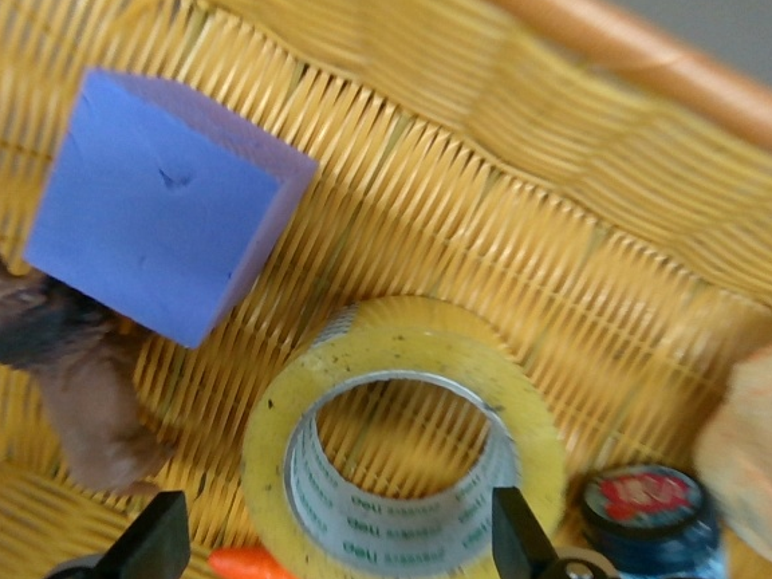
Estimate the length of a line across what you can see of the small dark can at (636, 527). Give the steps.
Physical size ≈ 4.6 cm
Edge pixels: (588, 542), (711, 504)
Apparent size = √((711 − 588)² + (542 − 504)²) = 129 px
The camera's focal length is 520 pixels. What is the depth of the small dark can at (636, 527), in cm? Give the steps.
Depth = focal length × physical size ÷ apparent size = 520 × 4.6 ÷ 129 = 18.5 cm
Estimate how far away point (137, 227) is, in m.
0.145
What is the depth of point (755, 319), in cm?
19.4
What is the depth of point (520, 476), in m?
0.165
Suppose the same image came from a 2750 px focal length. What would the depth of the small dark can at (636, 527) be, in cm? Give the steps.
Depth = focal length × physical size ÷ apparent size = 2750 × 4.6 ÷ 129 = 98.1 cm
